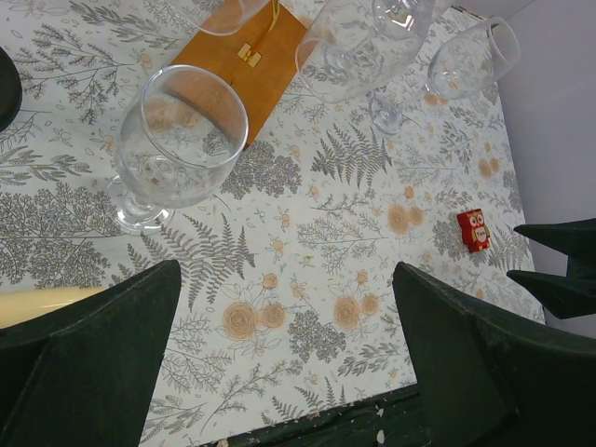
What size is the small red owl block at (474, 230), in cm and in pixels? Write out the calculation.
Physical span ~ 6.8 cm
Edges: (469, 212), (480, 250)
Span in the image = sqrt((480 - 469)**2 + (250 - 212)**2) = 40 px
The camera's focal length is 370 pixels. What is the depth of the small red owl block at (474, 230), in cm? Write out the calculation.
Depth = focal length * physical span / span in the image = 370 * 6.8 / 40 = 62.9 cm
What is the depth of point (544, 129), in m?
0.76
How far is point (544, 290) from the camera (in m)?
0.42
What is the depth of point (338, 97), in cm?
53.4
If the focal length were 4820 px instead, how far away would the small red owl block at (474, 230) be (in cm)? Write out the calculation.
Depth = focal length * physical span / span in the image = 4820 * 6.8 / 40 = 819.4 cm
